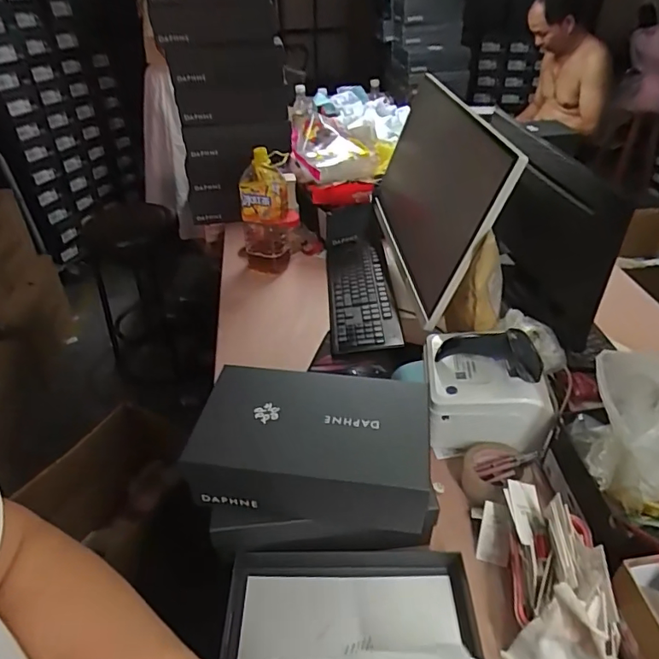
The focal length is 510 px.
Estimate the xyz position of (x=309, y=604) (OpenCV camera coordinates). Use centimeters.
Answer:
(-2.7, 36.7, 67.9)

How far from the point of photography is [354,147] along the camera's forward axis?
4.581 ft

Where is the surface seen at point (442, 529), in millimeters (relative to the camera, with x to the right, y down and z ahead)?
(167, 296, 753)

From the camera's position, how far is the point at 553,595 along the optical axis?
0.582m

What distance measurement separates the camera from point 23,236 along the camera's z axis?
1992 mm

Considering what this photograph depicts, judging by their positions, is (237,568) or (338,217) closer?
(237,568)

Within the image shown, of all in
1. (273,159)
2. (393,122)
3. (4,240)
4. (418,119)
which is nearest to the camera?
(273,159)

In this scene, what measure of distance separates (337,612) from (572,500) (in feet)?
1.243

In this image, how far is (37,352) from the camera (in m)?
1.696

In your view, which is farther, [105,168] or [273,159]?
[105,168]

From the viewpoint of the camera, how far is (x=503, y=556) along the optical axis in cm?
69.6

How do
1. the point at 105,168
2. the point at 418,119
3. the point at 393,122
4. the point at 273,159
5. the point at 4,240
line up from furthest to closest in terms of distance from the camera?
1. the point at 105,168
2. the point at 393,122
3. the point at 4,240
4. the point at 418,119
5. the point at 273,159

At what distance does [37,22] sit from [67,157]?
0.475 m

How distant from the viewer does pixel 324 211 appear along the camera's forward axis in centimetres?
132.8

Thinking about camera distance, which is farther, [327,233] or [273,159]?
[327,233]

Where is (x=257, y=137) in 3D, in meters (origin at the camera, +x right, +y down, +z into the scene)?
(-0.185, -0.490, 1.302)

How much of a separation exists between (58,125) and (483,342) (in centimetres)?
193.8

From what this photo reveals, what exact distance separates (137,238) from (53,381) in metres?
0.539

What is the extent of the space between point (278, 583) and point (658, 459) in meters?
0.506

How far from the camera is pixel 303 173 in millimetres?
1419

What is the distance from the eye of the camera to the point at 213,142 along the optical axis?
129.1cm

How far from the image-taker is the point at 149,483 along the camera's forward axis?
1543 millimetres

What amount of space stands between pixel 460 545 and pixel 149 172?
200.5 cm
